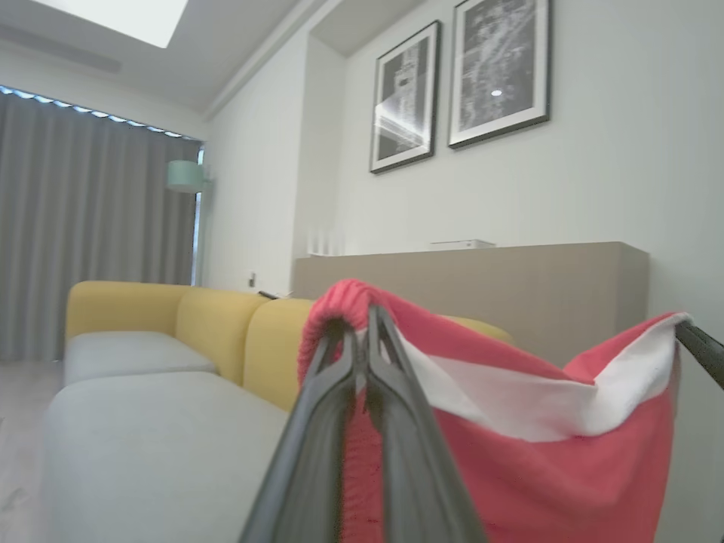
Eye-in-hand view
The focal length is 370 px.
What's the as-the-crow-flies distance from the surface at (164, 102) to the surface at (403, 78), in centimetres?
259.1 centimetres

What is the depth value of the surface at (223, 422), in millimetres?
918 millimetres

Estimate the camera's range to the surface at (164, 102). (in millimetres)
3368 millimetres

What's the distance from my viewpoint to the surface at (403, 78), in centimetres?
185.6 centimetres

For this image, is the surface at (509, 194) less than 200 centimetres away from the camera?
yes

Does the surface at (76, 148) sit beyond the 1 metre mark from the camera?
yes

